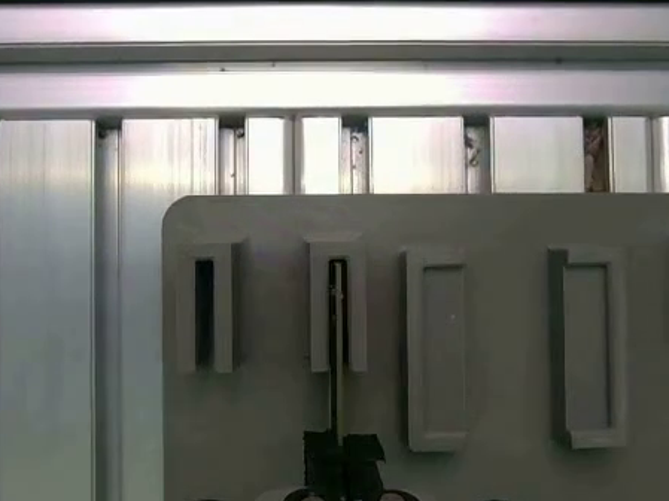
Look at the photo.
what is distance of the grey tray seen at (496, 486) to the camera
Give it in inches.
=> 7
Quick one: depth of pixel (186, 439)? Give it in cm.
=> 18
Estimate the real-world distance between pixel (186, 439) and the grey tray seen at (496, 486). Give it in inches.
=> 4
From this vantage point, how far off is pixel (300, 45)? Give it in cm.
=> 19
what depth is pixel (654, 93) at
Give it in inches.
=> 8
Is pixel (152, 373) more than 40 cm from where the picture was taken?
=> No
